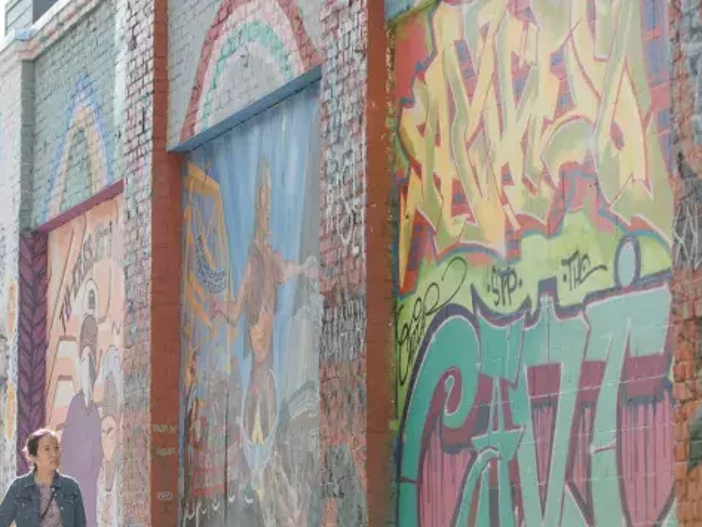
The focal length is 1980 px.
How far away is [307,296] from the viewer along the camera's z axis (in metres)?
13.5

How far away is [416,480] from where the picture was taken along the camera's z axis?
11639mm

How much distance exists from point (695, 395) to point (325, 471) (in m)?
4.22

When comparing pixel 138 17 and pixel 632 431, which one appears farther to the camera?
pixel 138 17

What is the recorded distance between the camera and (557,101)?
1026 centimetres

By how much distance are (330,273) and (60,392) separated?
7328mm

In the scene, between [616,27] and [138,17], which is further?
[138,17]

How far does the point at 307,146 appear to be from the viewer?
13.6m

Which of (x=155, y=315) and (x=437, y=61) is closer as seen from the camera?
(x=437, y=61)

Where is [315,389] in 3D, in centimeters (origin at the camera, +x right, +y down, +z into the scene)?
(-24, 84, 1329)

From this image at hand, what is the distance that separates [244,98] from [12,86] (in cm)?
670

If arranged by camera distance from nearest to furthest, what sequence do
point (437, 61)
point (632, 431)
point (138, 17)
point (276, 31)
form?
point (632, 431) < point (437, 61) < point (276, 31) < point (138, 17)

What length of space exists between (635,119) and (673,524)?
1952 mm

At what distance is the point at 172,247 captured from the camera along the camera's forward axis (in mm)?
15987

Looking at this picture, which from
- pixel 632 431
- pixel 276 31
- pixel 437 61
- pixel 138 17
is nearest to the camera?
pixel 632 431

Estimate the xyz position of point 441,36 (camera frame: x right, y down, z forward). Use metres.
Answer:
(0.53, -1.32, 11.59)

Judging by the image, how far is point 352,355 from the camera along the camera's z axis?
1205 centimetres

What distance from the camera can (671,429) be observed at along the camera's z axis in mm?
9008

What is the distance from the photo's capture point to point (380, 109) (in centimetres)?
1208

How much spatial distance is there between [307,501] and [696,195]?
541cm

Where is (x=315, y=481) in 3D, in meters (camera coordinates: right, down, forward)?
(-0.24, 1.45, 13.18)

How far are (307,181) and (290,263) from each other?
2.16ft

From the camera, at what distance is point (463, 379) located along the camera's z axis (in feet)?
36.5
